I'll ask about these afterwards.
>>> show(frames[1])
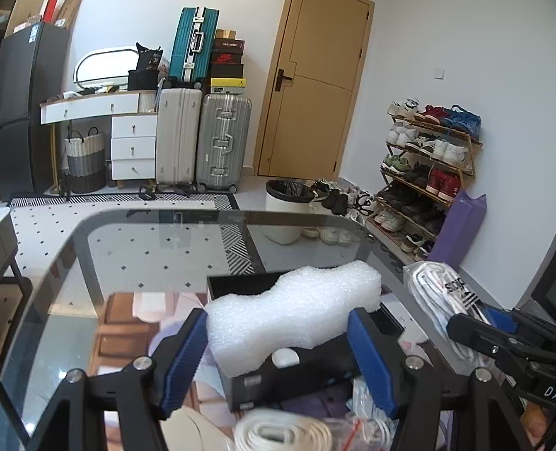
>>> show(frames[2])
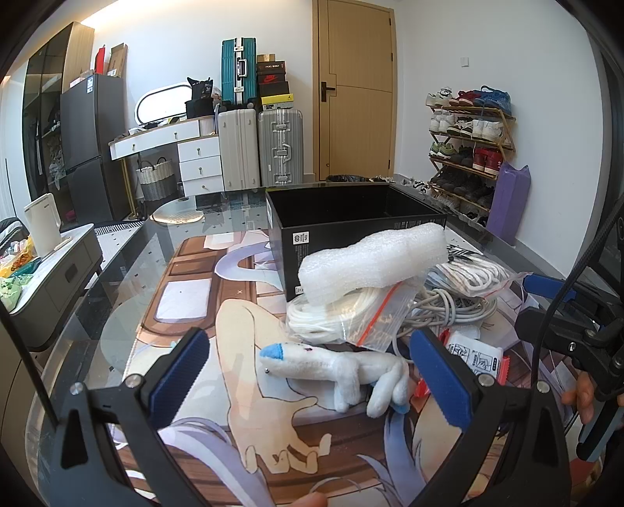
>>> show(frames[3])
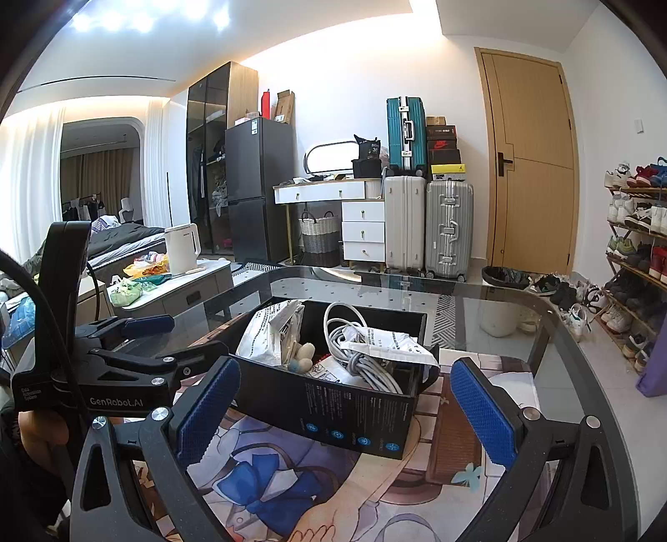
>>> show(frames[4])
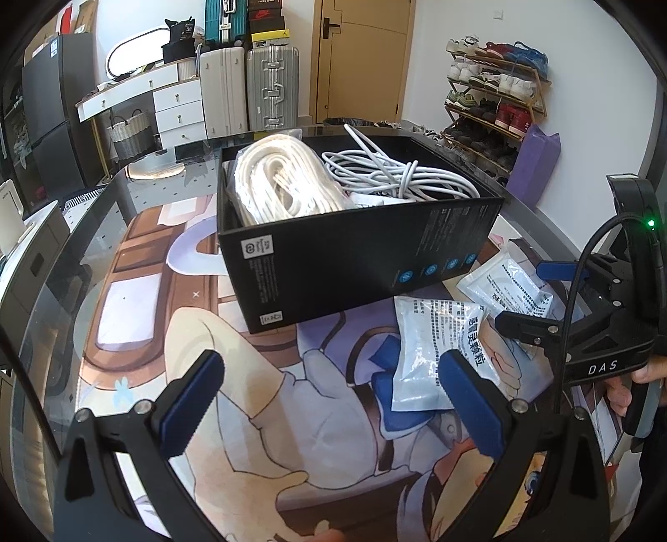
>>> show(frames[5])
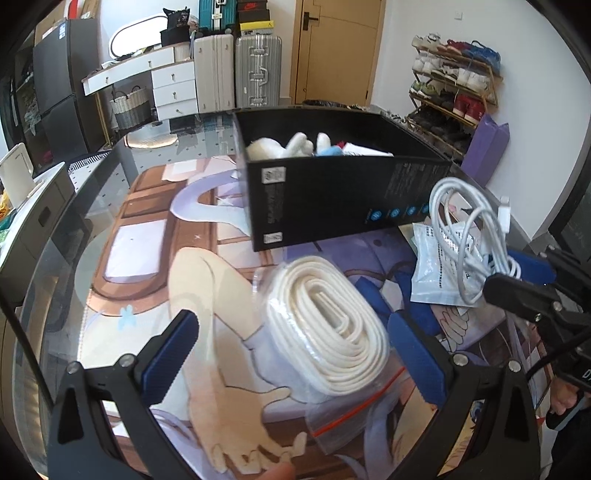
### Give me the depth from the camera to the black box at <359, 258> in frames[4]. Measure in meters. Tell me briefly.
0.13 metres.

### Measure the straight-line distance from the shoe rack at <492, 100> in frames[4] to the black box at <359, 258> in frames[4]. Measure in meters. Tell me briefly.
1.76 metres or so.

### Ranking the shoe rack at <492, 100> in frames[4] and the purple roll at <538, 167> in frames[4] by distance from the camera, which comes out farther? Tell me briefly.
The shoe rack sits farther back.

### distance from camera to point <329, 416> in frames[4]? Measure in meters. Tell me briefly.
About 0.12 metres from the camera.

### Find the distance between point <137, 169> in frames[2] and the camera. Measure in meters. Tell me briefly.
Depth: 1.55 metres.

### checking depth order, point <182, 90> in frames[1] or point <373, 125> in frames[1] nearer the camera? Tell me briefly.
Point <182, 90> in frames[1], it seems.

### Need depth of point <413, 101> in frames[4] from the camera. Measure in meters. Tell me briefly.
Point <413, 101> in frames[4] sits about 1.97 metres away.

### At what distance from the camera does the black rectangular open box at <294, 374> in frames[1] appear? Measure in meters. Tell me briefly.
I'd say 0.18 metres.

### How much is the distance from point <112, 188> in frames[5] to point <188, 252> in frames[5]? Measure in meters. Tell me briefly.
Straight line: 0.19 metres.

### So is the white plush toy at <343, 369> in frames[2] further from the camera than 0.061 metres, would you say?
Yes

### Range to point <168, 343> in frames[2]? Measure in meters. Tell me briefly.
About 0.17 metres from the camera.

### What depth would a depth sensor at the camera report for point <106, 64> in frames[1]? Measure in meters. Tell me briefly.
Point <106, 64> in frames[1] sits about 1.43 metres away.

